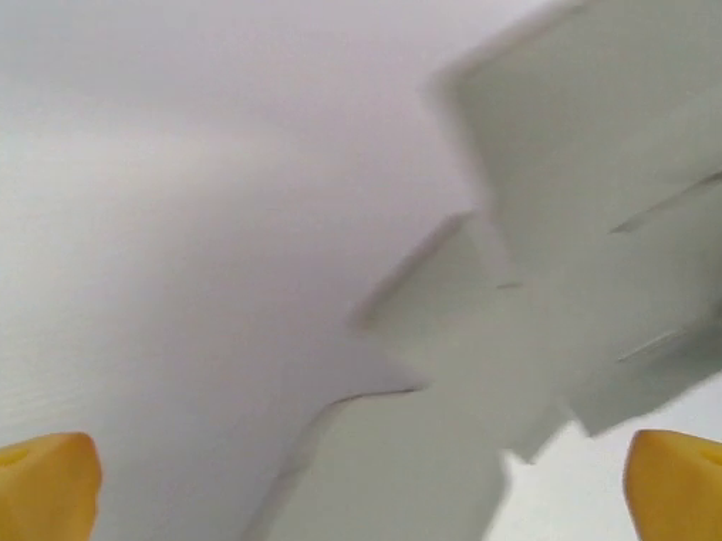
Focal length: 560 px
Query: Depth estimate for the spot at pixel <29, 517>, please. I need it in centimeters.
Result: 7.5 centimeters
Query: Is the spot at pixel <353, 175> nearer the camera than the spot at pixel <211, 23> is?
Result: no
Query: Work out how far the spot at pixel <427, 119> is from the camera's viewpoint. I need it in centimeters.
Result: 30.9 centimeters
